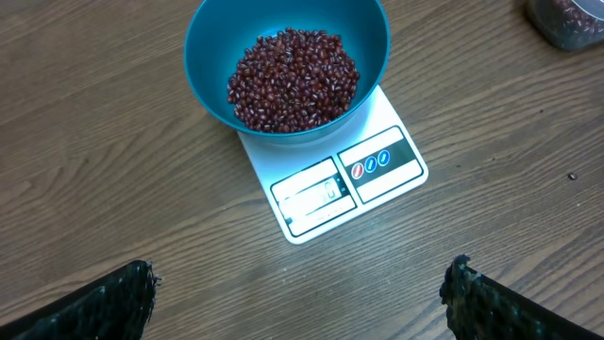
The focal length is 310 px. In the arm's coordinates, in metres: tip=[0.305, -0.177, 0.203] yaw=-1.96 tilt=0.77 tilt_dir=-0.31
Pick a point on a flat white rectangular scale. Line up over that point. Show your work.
Flat white rectangular scale: pixel (344, 179)
Going straight down, the gripper lands at: (317, 272)
Gap right in the picture ≈ 0.028 m
Gap up in the picture ≈ 0.085 m
Picture right, in the arm's axes = (cos(yaw), sin(yaw)) = (cos(-1.96), sin(-1.96)) = (-0.379, -0.925)
Picture up, in the arm's axes = (-sin(yaw), cos(yaw)) = (0.925, -0.379)
Move = gap right × picture right + gap up × picture up = 0.028 × (-0.379, -0.925) + 0.085 × (0.925, -0.379) = (0.068, -0.058) m
New position = tip + move = (0.305, -0.177) + (0.068, -0.058) = (0.373, -0.235) m
Distance to move = √(0.068² + (-0.058)²) = 0.089 m
Already lined up (within 0.02 m)? 0.089 ≥ 0.02, so no
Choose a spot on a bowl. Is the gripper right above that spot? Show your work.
Bowl: pixel (203, 47)
Going straight down, the gripper lands at: (317, 272)
Gap right in the picture ≈ -0.096 m
Gap up in the picture ≈ 0.187 m
Picture right, in the arm's axes = (cos(yaw), sin(yaw)) = (cos(-1.96), sin(-1.96)) = (-0.379, -0.925)
Picture up, in the arm's axes = (-sin(yaw), cos(yaw)) = (0.925, -0.379)
Move = gap right × picture right + gap up × picture up = -0.096 × (-0.379, -0.925) + 0.187 × (0.925, -0.379) = (0.209, 0.018) m
New position = tip + move = (0.305, -0.177) + (0.209, 0.018) = (0.514, -0.159) m
Distance to move = √(0.209² + 0.018²) = 0.210 m
Lined up (within 0.02 m)? 0.210 ≥ 0.02, so no
